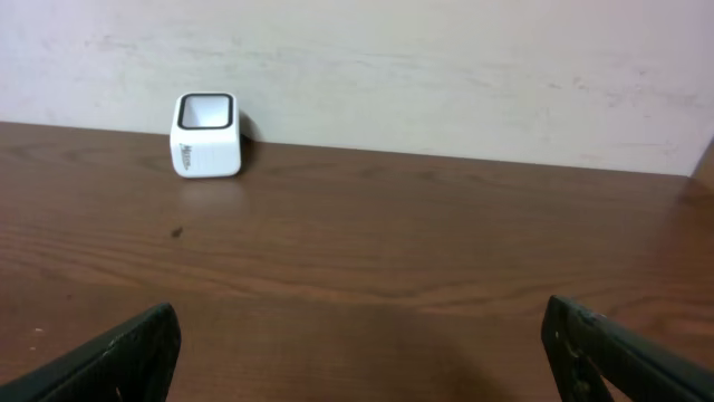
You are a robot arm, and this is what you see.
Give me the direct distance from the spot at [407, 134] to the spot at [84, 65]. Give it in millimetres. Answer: ~522mm
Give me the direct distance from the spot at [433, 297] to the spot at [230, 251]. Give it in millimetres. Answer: ~205mm
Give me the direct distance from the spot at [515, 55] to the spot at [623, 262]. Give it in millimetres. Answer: ~309mm
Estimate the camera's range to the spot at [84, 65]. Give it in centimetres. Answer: That's 56.2cm.
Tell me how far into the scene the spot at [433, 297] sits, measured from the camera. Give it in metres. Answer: 0.332m or so.
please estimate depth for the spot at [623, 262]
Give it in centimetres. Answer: Roughly 39.2cm.
